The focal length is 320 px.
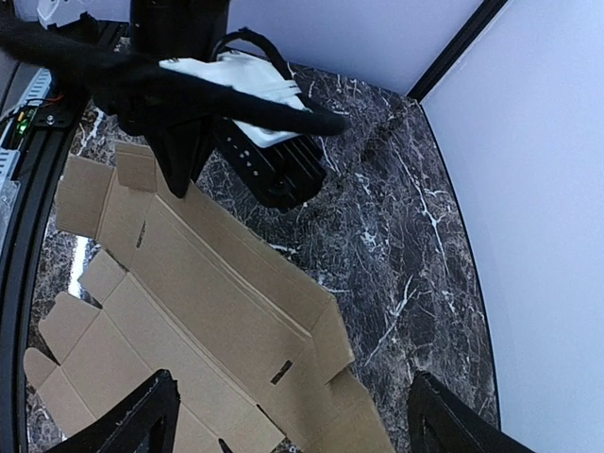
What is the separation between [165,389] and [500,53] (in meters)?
0.771

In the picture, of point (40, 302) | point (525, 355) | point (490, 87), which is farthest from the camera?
point (490, 87)

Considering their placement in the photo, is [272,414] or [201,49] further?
[272,414]

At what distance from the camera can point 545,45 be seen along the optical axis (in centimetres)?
41.3

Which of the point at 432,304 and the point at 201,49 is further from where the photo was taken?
the point at 432,304

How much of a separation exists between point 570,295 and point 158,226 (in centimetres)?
58.6

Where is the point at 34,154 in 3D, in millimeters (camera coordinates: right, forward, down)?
(-371, 353, -105)

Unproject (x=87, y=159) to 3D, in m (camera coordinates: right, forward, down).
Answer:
(-0.193, 0.257, -0.063)

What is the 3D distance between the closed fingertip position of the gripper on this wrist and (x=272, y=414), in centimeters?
16.7

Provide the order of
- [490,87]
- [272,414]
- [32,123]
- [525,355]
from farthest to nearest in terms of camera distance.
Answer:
[490,87] → [525,355] → [32,123] → [272,414]

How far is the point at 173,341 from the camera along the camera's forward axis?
0.262m

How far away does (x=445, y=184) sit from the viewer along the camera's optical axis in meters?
0.623

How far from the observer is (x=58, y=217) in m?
0.270

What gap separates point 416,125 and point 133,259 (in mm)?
646

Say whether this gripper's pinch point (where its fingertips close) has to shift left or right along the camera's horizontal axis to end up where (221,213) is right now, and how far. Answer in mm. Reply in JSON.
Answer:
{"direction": "left", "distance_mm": 51}

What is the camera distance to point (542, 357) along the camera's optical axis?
40.5 centimetres

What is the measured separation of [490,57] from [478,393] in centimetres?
67.3

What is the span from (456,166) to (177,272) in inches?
24.65

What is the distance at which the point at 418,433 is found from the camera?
0.081 meters

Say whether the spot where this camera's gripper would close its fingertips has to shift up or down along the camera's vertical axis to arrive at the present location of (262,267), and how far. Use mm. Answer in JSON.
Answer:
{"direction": "up", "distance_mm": 25}

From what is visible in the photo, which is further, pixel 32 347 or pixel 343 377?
pixel 32 347

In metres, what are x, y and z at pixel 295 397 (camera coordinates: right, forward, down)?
(0.002, 0.215, 0.125)

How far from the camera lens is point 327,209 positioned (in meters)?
0.487

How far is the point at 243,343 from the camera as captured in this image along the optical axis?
239 millimetres

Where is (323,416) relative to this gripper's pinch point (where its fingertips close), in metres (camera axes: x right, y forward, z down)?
(0.021, 0.107, 0.081)

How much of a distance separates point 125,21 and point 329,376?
28.97 inches

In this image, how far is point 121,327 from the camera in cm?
27.2
